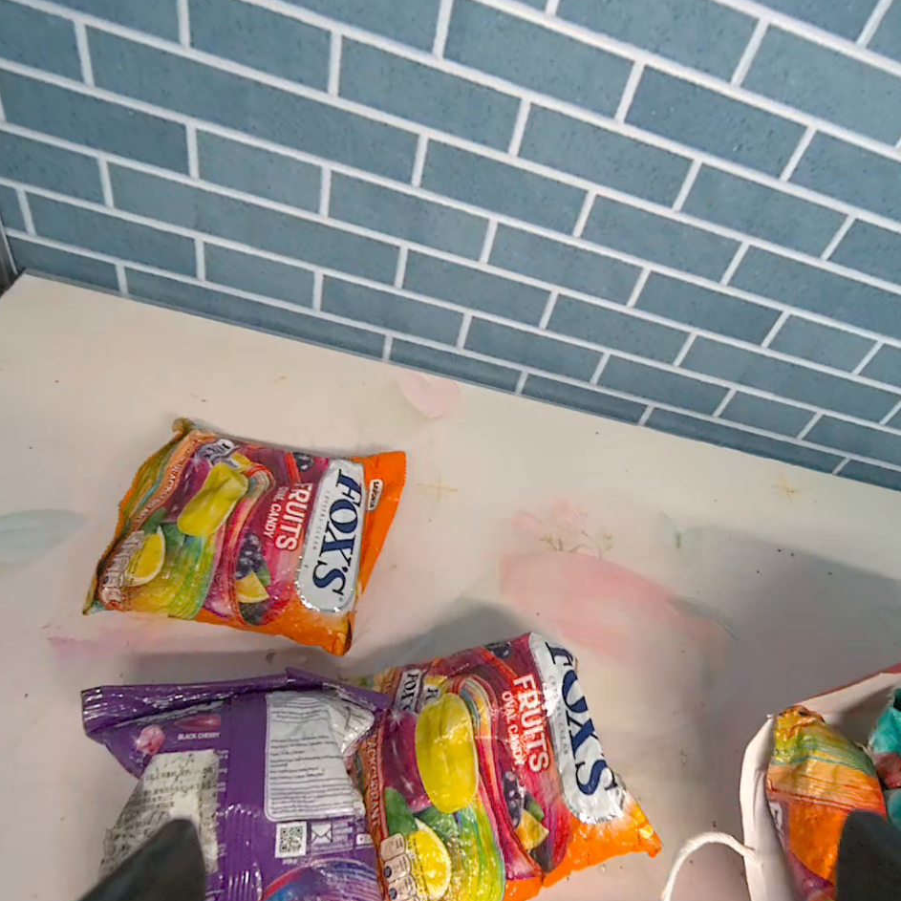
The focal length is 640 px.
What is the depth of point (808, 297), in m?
0.523
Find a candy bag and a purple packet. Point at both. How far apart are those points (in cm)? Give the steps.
Candy bag: pixel (251, 527), depth ≈ 36.3 cm
Purple packet: pixel (232, 750), depth ≈ 27.5 cm
Offset across the image ≈ 8.6 cm
Depth offset = 36.3 − 27.5 = 8.8 cm
Straight-line distance = √(offset across the image² + depth offset²) = √(8.6² + 8.8²) = 12.3 cm
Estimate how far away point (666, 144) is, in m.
0.444
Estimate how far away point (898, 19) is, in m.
0.391
